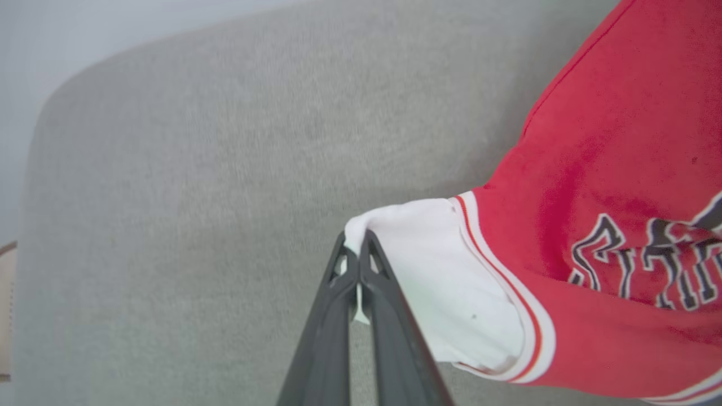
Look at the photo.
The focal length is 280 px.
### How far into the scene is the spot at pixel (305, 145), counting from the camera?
23.8 centimetres from the camera.

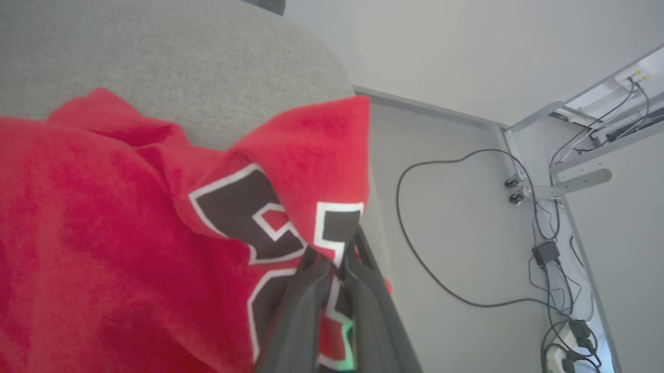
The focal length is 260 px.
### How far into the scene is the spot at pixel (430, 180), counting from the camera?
75.9 centimetres from the camera.

